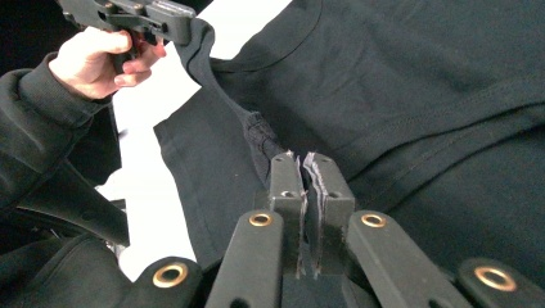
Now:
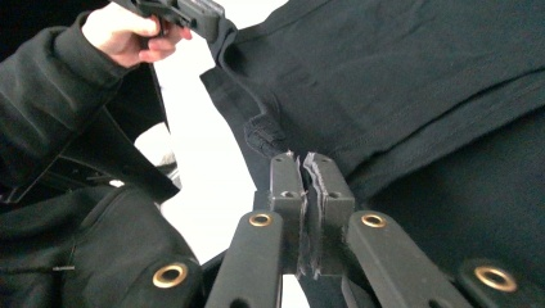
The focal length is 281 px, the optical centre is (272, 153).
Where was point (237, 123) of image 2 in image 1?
[183, 181]
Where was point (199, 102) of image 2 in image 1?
[152, 154]
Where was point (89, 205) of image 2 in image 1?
[41, 260]
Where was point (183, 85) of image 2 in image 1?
[139, 135]
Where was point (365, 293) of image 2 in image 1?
on the gripper
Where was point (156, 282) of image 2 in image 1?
on the gripper
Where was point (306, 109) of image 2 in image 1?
[242, 171]
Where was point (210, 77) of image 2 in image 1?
[162, 130]
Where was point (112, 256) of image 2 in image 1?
out of view
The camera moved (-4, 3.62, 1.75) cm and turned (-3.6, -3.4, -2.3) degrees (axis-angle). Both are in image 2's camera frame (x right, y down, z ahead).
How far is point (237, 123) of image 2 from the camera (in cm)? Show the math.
Same point in image 1: (183, 181)
Lens distortion: small
With the camera's turn undone = (183, 181) rotated by (3.6, 3.4, 2.3) degrees = (201, 160)
Shift in y = 160 − 123 = 37 px
Pixels from centre = 160 − 153 = 7 px
Depth = (focal length × move down − pixels from centre × move ahead) / shift = (281 × 3.62 − 7 × 1.75) / 37 = (1017.22 − 12.25) / 37 = 1004.97 / 37 = 27.2 cm
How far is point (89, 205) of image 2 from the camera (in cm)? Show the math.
Same point in image 1: (41, 260)
Lens distortion: small
With the camera's turn undone = (41, 260) rotated by (3.6, 3.4, 2.3) degrees = (68, 228)
Shift in y = 228 − 205 = 23 px
Pixels from centre = 228 − 153 = 75 px
Depth = (focal length × move down − pixels from centre × move ahead) / shift = (281 × 3.62 − 75 × 1.75) / 23 = (1017.22 − 131.25) / 23 = 885.97 / 23 = 38.5 cm
